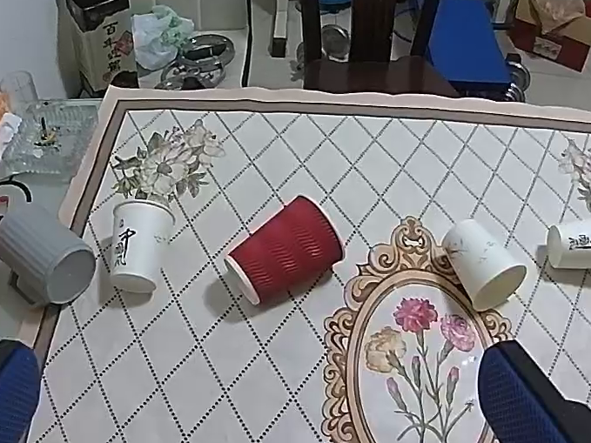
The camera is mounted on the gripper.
How far is the lettered cup at <587, 243> located from the marbled cup at <484, 264>?
A) 6.1 inches
B) 19.5 inches
C) 10.9 inches
A)
How far is the grey mug at <43, 255> located from the white cup at <137, 245>?
A) 4.1 inches
B) 2.4 inches
C) 1.4 inches
D) 7.1 inches
A)
How far is the red cup at <285, 251> located from the bench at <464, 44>?
A) 58.9 inches
B) 473.5 inches
C) 236.3 inches
D) 118.0 inches
A)
How far should the jaws open to grab the white cup at <137, 245>?
A) 2.4 inches
B) 0.6 inches
C) 4.8 inches
D) 1.2 inches
A)
So which is further, the white cup at <137, 245> or the bench?
A) the bench
B) the white cup
A)
What does the red cup at <285, 251> measure across?
A) 2.4 inches
B) 3.3 inches
C) 1.7 inches
B)
Please tell me how long the white cup at <137, 245> is.
A) 4.2 inches
B) 8.2 inches
C) 2.2 inches
D) 1.1 inches
A)
